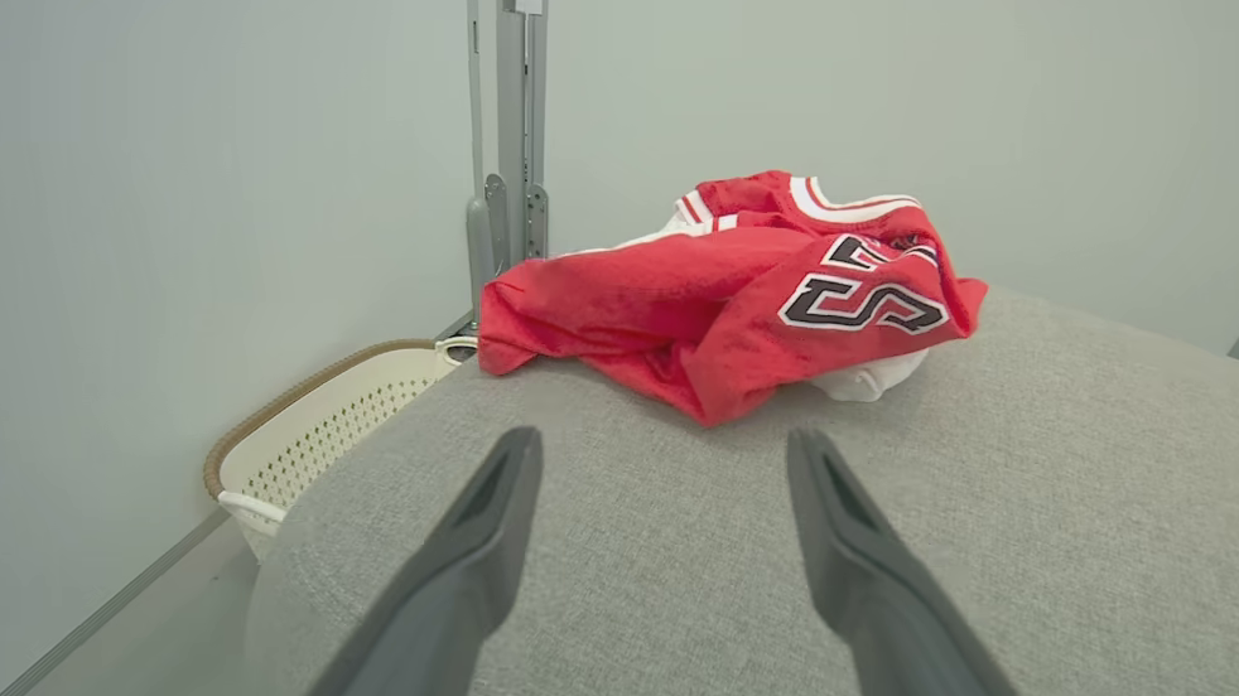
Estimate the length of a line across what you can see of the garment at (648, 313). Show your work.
Physical span ≈ 23.1 cm
Edges: (479, 340), (952, 265)
Span in the image = √((952 − 479)² + (340 − 265)²) = 479 px
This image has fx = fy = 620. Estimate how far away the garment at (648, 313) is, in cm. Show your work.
Depth = focal length × physical span ÷ span in the image = 620 × 23.1 ÷ 479 = 29.9 cm
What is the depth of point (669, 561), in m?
0.241
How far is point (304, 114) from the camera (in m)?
0.553
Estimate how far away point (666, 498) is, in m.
0.264
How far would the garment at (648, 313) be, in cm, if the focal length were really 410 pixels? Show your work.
Depth = focal length × physical span ÷ span in the image = 410 × 23.1 ÷ 479 = 19.8 cm
